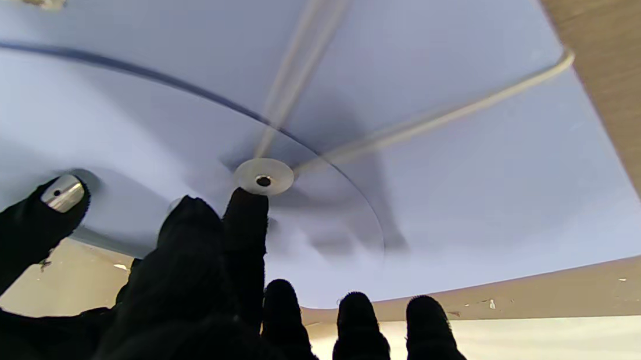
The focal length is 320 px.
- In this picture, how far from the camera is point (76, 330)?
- about 137 mm
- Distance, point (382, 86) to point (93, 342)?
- about 166 mm
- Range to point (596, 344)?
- about 353 mm
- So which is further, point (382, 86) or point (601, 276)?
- point (601, 276)
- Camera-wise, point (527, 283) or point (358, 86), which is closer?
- point (358, 86)
